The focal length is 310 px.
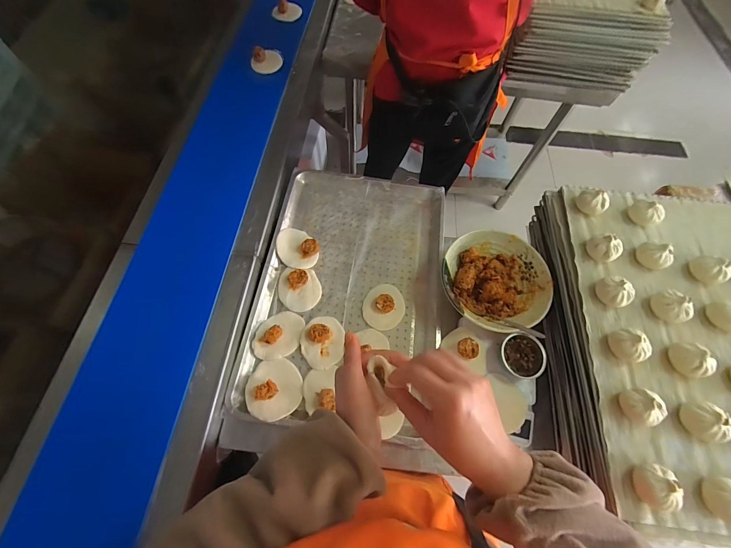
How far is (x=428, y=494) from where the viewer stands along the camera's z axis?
407 millimetres

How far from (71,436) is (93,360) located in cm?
12.9

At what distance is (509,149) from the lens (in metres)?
1.531

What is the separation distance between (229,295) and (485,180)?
1602 mm

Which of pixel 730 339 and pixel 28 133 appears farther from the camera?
pixel 28 133

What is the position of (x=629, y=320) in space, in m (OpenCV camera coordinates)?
(0.456, 0.080, 0.538)

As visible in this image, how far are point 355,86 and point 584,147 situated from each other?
1421 millimetres

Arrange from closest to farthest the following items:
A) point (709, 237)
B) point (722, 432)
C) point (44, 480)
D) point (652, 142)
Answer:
point (722, 432) → point (44, 480) → point (709, 237) → point (652, 142)

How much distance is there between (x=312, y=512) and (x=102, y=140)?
4.909 feet

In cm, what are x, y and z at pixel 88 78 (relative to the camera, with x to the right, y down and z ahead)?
(-104.5, -74.0, 117.8)

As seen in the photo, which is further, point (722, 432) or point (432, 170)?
point (432, 170)

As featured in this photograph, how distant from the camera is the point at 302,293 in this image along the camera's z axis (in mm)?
669

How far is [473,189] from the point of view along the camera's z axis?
64.45 inches

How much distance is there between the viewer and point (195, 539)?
0.247 m

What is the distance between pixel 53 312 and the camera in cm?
96.3

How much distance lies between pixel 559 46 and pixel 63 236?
73.87 inches

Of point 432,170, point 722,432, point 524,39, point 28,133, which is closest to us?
point 722,432

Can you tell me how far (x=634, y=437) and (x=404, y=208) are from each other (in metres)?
0.591

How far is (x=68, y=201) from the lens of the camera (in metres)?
1.131

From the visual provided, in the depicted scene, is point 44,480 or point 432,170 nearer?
point 44,480

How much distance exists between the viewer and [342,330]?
2.090ft

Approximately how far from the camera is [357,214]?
2.500ft

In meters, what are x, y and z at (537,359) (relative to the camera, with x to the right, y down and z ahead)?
(0.318, 0.159, 0.578)
